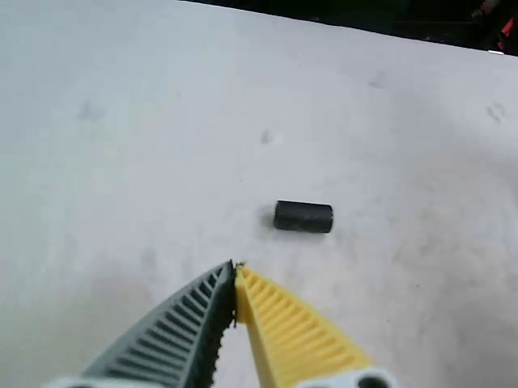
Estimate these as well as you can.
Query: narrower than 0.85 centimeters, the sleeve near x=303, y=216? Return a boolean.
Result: False
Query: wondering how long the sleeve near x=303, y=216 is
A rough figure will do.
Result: 4 centimeters
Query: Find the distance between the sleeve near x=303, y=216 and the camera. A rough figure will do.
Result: 23 centimeters
